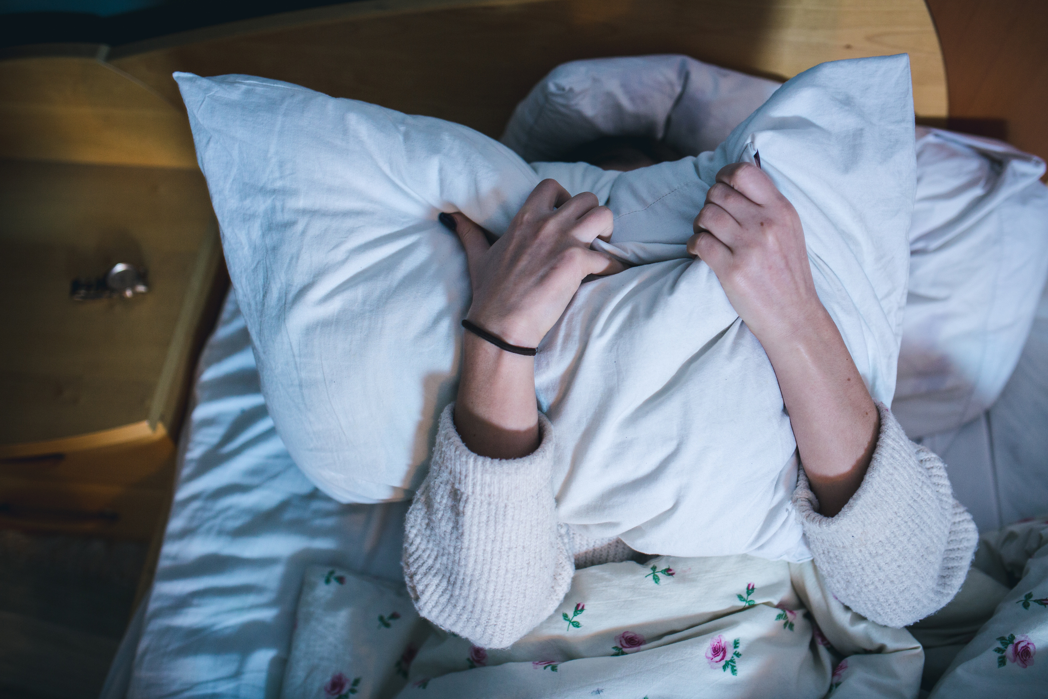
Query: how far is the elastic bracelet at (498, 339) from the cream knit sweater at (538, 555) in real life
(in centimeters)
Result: 18
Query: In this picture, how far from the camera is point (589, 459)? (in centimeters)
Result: 57
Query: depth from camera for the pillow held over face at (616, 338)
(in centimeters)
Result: 55
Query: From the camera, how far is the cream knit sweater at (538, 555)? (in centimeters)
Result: 58
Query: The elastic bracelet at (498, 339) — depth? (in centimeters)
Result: 55
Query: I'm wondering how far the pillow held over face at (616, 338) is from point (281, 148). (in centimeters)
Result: 33
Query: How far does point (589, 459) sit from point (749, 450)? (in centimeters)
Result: 13
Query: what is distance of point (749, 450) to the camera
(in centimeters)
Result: 55
